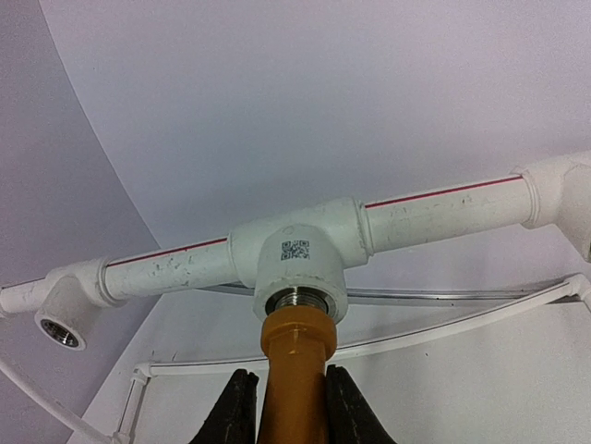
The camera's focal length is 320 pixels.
Looking at this photo, what's the depth of pixel (60, 353)? [centimeters] Leave out the unit.
51.8
What is the depth value of pixel (503, 341)? [centimeters] Leave out the unit.
41.4
At what distance from the camera does pixel (53, 219) appear? [centimeters] Leave out the unit.
53.2
distance camera pixel (42, 252)
[centimeters] Leave out the unit.
50.7
What's the z-distance of pixel (403, 60) from the camera? [centimeters] Leave out the unit.
34.7
Is pixel (203, 51) farther from the camera than pixel (221, 186)?
No.
